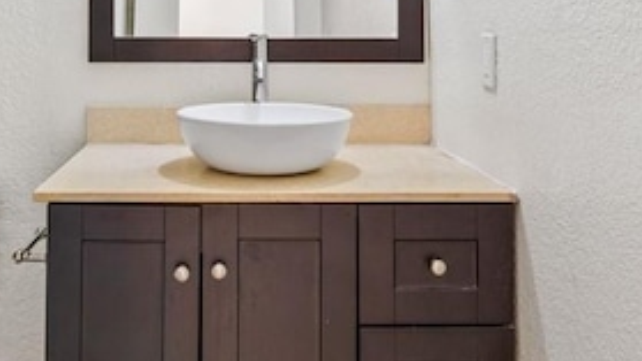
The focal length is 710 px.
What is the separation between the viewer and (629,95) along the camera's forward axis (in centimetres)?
100

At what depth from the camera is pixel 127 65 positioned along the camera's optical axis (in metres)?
1.86

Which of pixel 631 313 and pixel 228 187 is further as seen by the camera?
pixel 228 187

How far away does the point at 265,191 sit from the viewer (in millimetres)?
1334

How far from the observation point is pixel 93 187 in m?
1.32

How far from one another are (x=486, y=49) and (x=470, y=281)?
0.48 m

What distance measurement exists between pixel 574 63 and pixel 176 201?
28.1 inches

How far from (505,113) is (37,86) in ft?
3.87

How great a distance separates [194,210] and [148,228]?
92 mm

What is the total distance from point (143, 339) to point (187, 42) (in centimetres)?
87

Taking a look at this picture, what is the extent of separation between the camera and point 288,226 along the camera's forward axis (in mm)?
1343

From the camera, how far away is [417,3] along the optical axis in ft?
6.38

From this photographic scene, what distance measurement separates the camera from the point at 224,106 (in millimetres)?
1740

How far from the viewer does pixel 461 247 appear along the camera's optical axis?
4.58ft

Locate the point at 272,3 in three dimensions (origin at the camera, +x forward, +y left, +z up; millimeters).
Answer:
(1888, 134, 482)

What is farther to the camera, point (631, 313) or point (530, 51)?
point (530, 51)

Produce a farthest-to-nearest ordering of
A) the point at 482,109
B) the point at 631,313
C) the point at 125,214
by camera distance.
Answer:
1. the point at 482,109
2. the point at 125,214
3. the point at 631,313

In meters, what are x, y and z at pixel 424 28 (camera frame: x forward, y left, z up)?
(1.96, -0.27, 0.42)

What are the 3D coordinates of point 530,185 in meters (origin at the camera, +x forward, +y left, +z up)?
(1.33, -0.36, 0.00)

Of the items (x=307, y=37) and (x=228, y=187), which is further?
(x=307, y=37)

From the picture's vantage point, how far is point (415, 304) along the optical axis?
4.54ft

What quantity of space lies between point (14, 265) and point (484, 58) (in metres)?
1.30

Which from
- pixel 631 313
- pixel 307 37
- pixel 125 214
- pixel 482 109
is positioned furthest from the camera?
pixel 307 37
